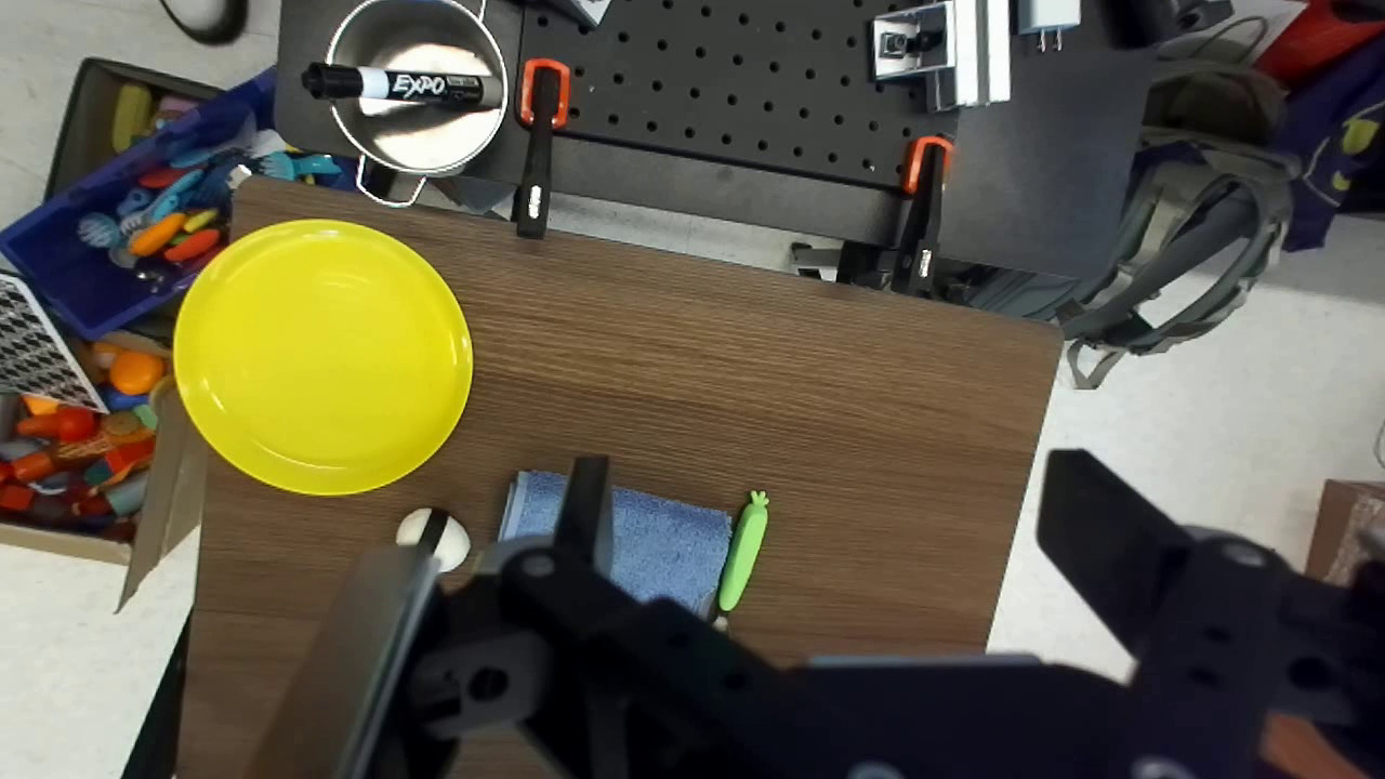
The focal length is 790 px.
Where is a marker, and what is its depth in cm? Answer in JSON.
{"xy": [454, 90], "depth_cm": 50.5}
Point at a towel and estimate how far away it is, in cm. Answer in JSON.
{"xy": [671, 537], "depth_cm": 58.6}
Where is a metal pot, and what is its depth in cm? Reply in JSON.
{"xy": [401, 34], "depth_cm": 52.2}
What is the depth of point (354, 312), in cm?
54.7
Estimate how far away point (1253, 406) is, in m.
1.607
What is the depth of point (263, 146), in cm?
94.0
